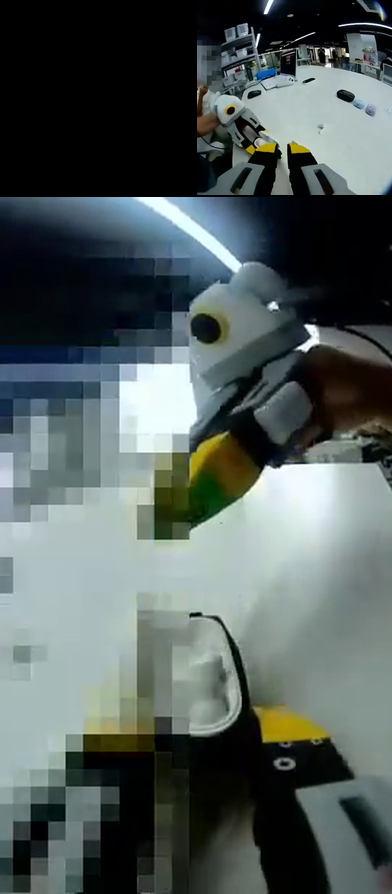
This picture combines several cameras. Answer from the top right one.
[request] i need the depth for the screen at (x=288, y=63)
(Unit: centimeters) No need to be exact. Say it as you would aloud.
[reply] Seventy-two centimetres
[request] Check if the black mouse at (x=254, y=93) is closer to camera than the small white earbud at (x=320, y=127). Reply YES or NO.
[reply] NO
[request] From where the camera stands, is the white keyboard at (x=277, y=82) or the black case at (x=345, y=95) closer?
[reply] The black case
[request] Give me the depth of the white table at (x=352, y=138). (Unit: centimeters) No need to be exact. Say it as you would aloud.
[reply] Seventeen centimetres
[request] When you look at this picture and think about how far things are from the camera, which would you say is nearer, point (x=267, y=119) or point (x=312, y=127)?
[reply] Point (x=312, y=127)
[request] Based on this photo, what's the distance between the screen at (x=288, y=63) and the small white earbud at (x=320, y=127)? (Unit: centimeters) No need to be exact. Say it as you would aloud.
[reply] Sixty-four centimetres
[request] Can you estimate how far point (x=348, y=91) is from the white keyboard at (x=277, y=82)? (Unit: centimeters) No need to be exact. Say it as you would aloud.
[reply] Forty-seven centimetres
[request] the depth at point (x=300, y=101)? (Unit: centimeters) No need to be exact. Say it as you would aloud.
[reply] Thirty-eight centimetres
